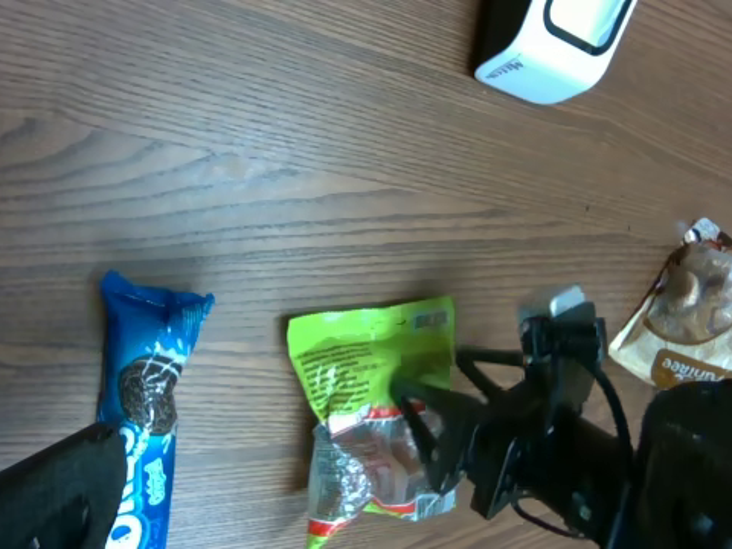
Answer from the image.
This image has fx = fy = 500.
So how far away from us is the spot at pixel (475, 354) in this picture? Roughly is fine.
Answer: 39 cm.
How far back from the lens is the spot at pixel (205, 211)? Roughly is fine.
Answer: 31 cm.
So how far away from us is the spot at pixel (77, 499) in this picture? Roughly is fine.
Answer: 7 cm.
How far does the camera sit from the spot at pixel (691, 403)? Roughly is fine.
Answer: 22 cm.
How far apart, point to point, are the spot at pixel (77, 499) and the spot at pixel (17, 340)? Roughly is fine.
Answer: 25 cm.
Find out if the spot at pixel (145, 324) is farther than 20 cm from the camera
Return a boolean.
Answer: True
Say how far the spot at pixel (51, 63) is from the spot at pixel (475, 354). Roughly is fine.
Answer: 33 cm.
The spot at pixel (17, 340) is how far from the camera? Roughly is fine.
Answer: 27 cm.
